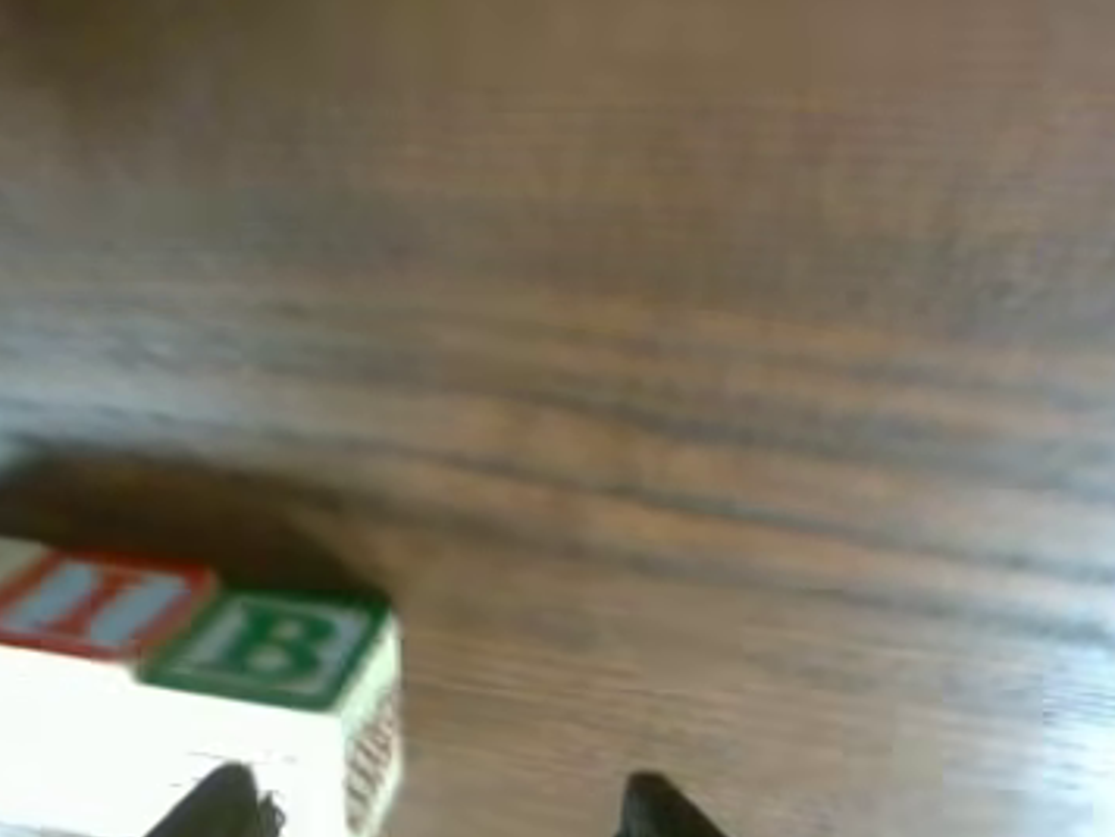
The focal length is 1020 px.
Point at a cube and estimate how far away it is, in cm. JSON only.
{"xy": [26, 681], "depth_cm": 14.0}
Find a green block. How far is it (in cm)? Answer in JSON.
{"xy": [270, 650], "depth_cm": 14.4}
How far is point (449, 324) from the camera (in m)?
0.14
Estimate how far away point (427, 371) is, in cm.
14.3
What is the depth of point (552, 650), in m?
0.15
